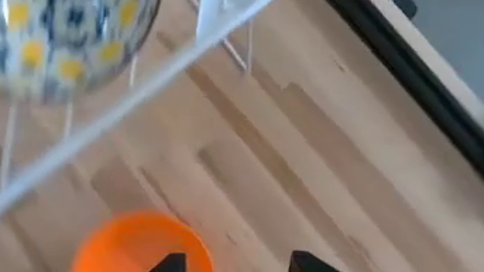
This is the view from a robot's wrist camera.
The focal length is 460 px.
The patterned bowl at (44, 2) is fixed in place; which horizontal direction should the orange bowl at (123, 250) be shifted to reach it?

Left.

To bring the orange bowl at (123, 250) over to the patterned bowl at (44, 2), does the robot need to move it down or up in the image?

Up.

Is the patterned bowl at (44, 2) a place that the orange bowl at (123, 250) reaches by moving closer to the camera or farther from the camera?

Closer.

